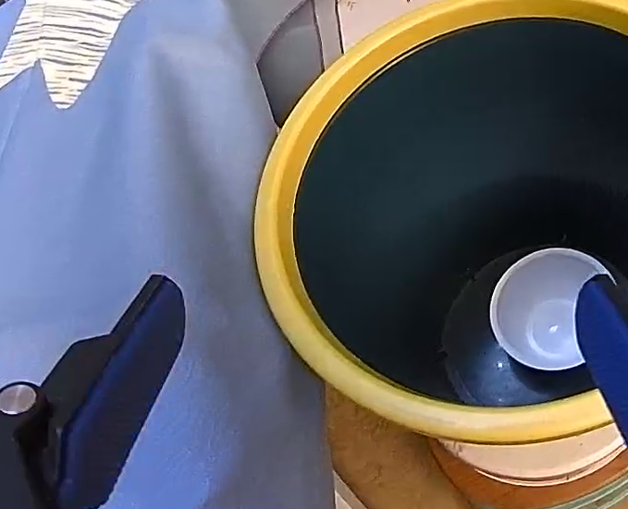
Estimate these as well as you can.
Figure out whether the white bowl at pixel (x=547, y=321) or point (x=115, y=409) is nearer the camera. Point (x=115, y=409)
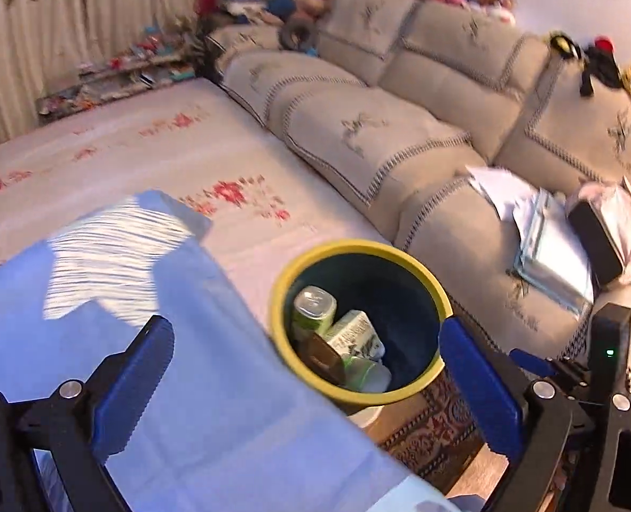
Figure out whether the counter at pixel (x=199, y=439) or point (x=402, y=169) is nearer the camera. The counter at pixel (x=199, y=439)
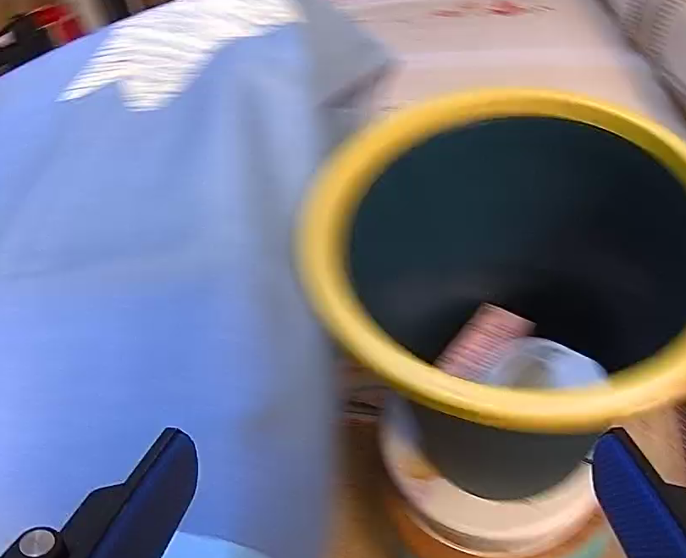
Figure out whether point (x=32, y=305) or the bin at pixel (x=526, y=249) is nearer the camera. Point (x=32, y=305)
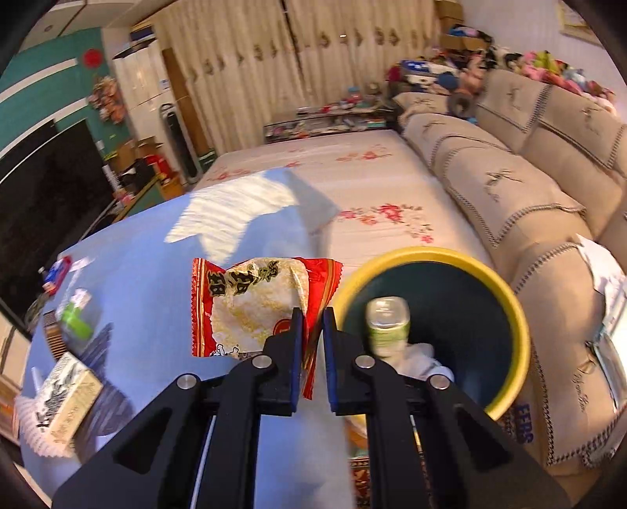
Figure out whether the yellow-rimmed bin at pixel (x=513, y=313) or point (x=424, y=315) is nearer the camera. The yellow-rimmed bin at pixel (x=513, y=313)
